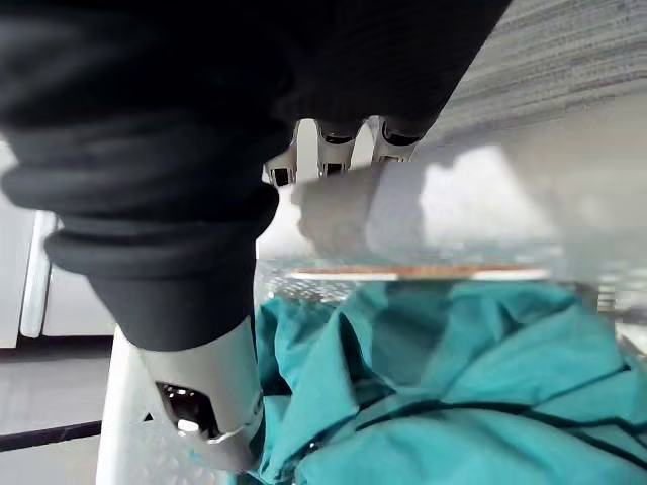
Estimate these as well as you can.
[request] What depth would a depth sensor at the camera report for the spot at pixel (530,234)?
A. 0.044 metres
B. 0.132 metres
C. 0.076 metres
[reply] C
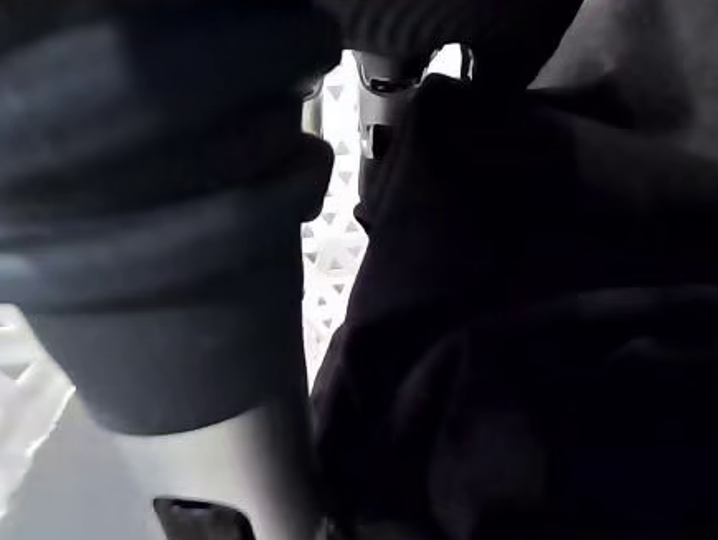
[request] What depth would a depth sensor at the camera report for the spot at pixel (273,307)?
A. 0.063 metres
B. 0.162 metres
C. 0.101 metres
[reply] A
